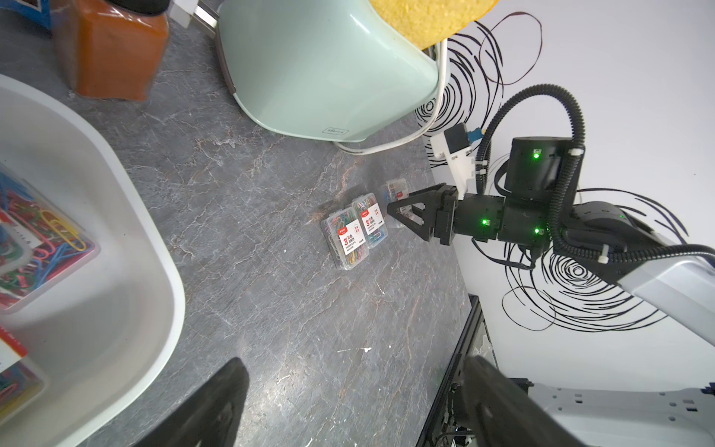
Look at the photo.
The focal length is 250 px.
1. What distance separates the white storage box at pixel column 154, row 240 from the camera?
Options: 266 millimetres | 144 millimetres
144 millimetres
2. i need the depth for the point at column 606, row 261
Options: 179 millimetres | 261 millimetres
261 millimetres
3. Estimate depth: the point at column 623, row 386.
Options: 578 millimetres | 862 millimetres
578 millimetres
